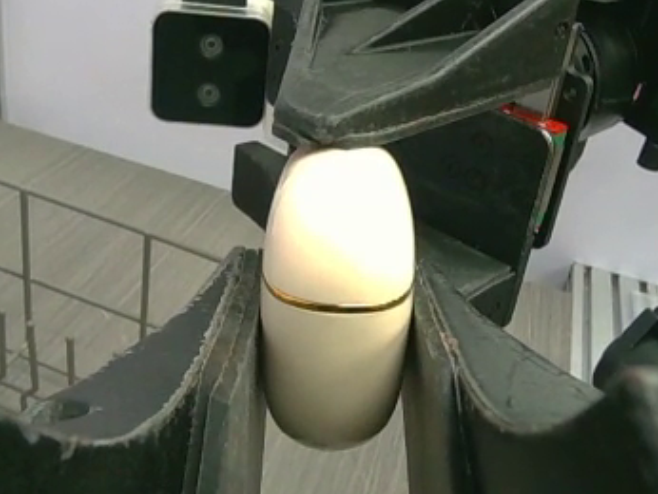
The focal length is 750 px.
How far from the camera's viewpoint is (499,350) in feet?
0.307

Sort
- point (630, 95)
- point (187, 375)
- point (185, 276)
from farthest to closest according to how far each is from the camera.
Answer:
1. point (185, 276)
2. point (630, 95)
3. point (187, 375)

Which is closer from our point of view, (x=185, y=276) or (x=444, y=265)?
(x=444, y=265)

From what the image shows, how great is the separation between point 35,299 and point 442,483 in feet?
1.990

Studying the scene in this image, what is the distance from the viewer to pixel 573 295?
753 millimetres

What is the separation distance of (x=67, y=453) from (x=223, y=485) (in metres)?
0.041

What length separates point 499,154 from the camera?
0.188 m

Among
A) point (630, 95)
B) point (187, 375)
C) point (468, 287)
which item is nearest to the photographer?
point (187, 375)

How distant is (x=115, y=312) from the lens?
609 millimetres

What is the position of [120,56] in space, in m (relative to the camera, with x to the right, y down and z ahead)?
(-0.237, -0.218, 0.842)

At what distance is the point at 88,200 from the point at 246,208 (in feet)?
1.854

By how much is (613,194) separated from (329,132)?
0.707 metres

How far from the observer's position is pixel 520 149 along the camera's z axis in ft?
0.602

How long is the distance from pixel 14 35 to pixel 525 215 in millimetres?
840

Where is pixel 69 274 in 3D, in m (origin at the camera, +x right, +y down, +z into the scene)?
(-0.225, 0.023, 0.659)

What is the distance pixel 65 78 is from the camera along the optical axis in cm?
87.8

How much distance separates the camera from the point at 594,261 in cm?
80.1

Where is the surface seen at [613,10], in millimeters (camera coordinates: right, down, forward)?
(104, -87, 263)

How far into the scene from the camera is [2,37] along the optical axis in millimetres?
878

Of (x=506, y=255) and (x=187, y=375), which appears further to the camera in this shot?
(x=506, y=255)

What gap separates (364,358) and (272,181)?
0.116 meters

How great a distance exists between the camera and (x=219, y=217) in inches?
30.53

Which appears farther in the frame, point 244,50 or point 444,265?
point 244,50
